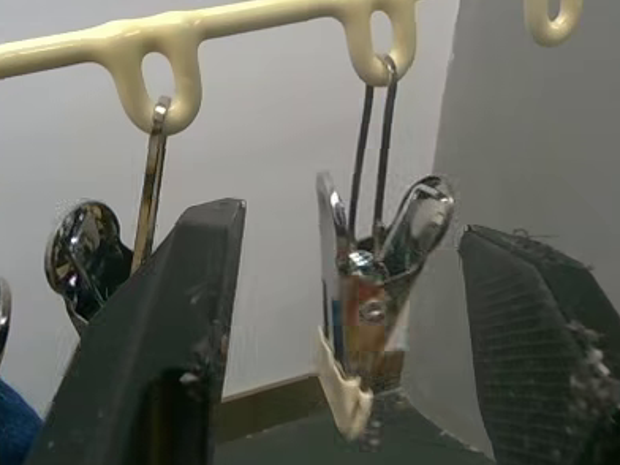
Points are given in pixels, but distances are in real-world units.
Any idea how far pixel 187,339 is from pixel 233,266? They're about 17 mm apart.
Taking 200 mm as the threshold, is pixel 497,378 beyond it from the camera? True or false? false
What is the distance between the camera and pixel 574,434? 69 mm from the camera.
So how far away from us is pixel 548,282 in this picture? Close to 78 mm.
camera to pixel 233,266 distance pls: I'd say 83 mm.
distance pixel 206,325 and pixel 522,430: It comes to 42 mm.
